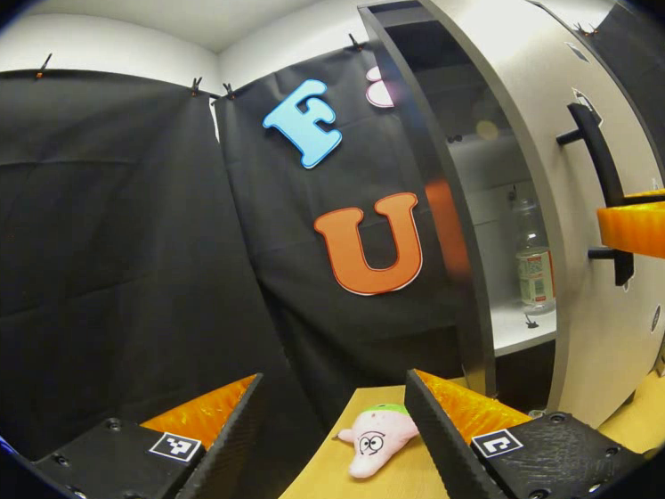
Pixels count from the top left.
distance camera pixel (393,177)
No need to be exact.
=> 83 cm
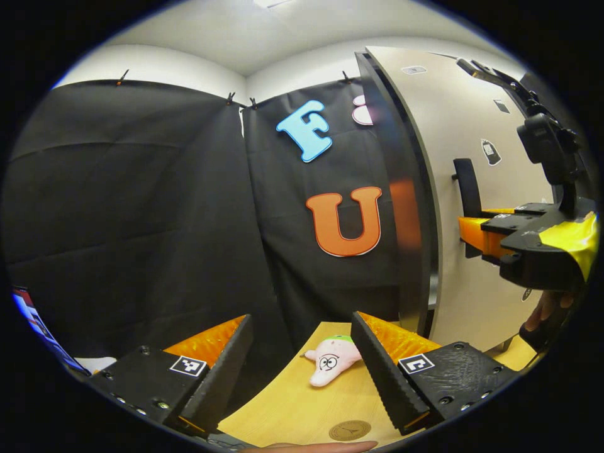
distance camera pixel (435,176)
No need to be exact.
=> 26 cm
